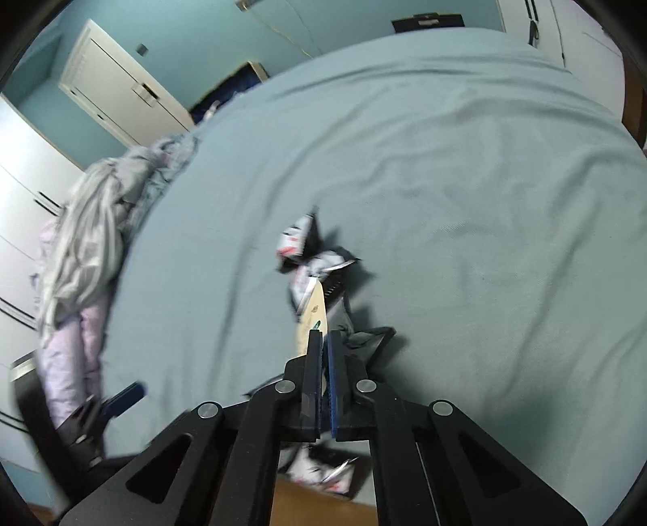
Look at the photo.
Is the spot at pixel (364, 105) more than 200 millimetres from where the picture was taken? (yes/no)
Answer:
Yes.
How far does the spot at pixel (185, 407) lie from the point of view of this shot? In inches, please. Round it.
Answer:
9 inches.
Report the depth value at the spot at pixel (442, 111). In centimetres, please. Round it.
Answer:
24 centimetres.
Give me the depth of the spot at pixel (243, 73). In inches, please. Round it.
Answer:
47 inches.
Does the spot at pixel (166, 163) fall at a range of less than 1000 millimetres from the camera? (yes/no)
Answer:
Yes.
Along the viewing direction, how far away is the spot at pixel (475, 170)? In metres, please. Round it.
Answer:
0.19 metres.
